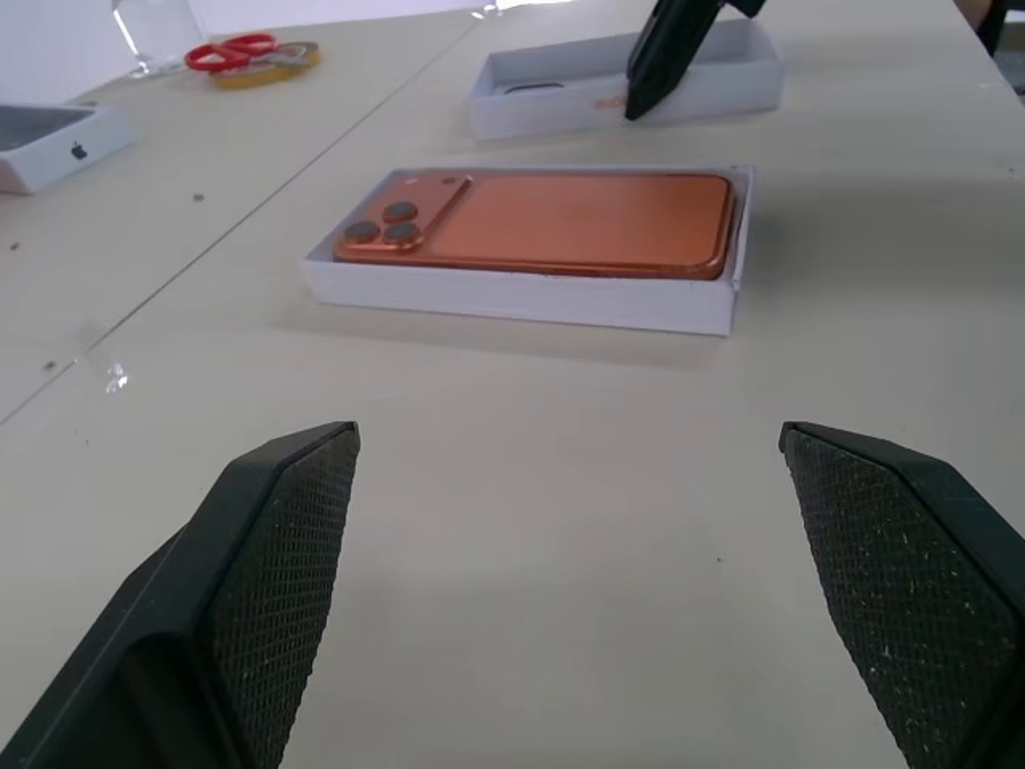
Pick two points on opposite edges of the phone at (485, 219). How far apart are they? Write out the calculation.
Real size ≈ 15.9 cm
Opposite edges: (350, 216), (731, 227)
Size in the image = √((731 - 350)² + (227 - 216)²) = 381 px
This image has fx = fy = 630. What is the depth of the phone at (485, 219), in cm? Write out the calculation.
Depth = focal length × real size / size in the image = 630 × 15.9 / 381 = 26.3 cm
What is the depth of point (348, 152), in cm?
39.6
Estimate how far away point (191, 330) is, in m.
0.270
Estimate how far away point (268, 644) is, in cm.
6.7
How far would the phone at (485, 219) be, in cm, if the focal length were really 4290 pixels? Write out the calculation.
Depth = focal length × real size / size in the image = 4290 × 15.9 / 381 = 179.0 cm
